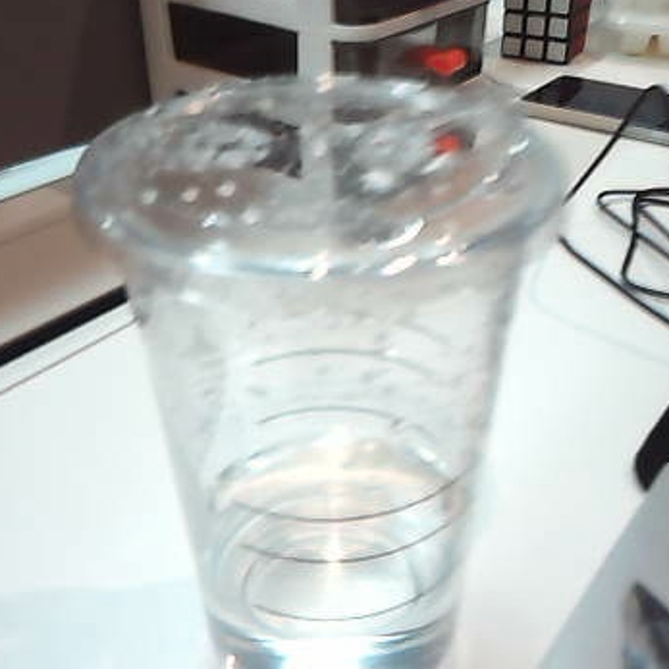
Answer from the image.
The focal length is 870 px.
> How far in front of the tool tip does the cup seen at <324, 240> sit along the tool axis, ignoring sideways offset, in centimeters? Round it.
6cm
